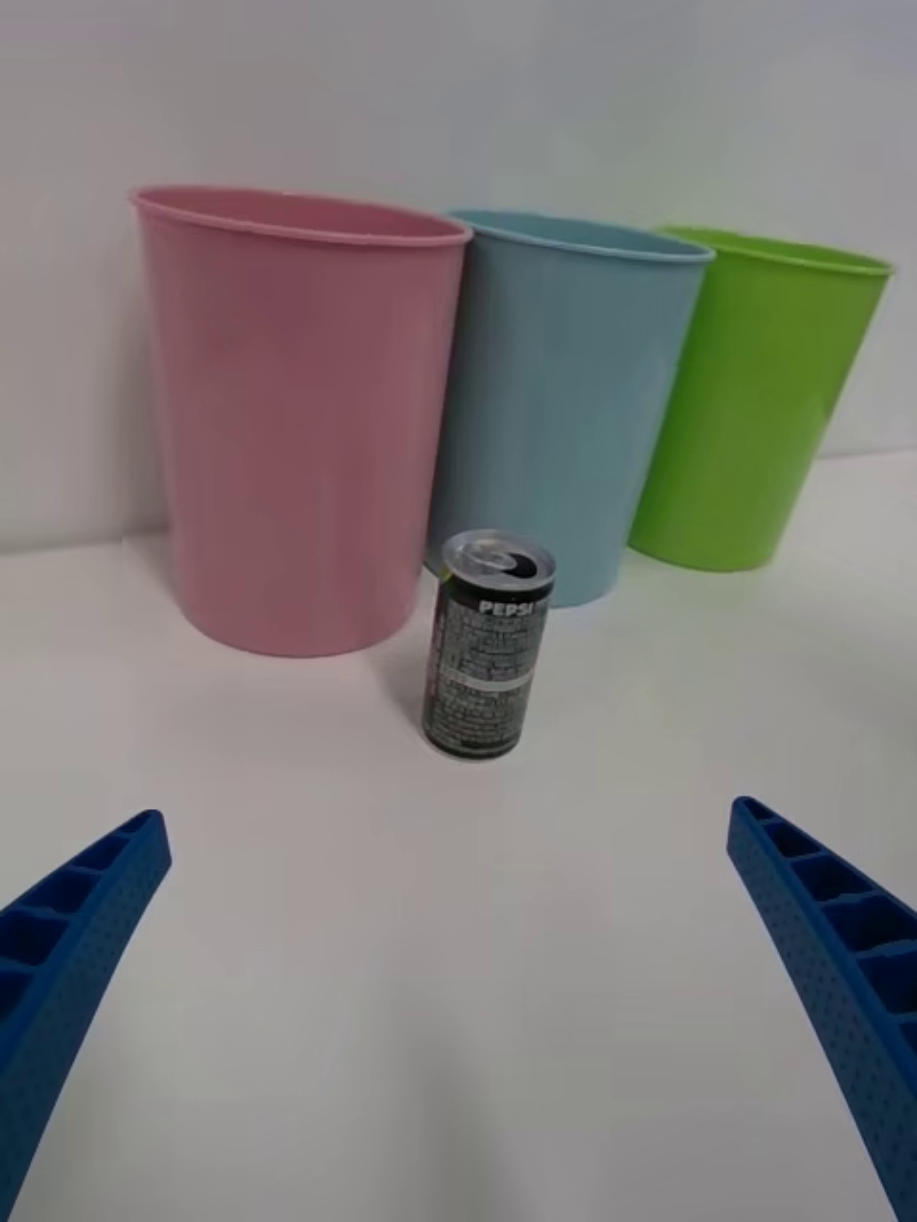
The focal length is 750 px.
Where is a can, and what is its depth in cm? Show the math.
Position in the image: (491, 644)
Opposite edges: (469, 758), (503, 535)
Span in pixels = sqrt((503 - 469)**2 + (758 - 535)**2) = 226 px
Real span ~ 11.0 cm
Distance = focal length * real span / span in pixels = 750 * 11.0 / 226 = 36.5 cm
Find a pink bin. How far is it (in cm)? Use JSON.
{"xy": [297, 409], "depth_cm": 35.2}
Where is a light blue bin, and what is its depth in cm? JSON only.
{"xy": [553, 394], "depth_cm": 42.5}
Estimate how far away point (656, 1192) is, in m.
0.22
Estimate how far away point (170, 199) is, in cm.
38.5
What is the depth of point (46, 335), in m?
0.43
